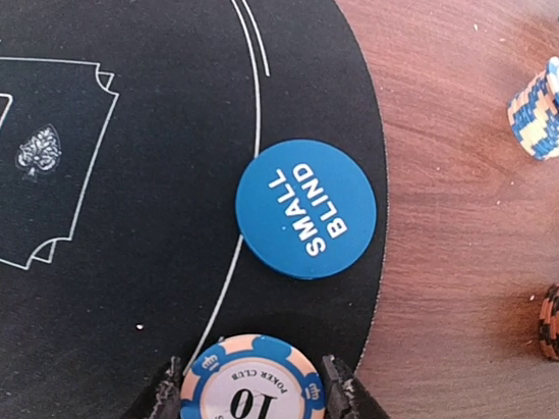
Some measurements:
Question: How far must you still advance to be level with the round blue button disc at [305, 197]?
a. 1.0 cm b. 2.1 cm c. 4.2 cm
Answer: c

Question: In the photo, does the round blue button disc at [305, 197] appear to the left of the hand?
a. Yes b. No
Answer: b

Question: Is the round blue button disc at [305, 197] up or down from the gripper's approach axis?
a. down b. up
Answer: b

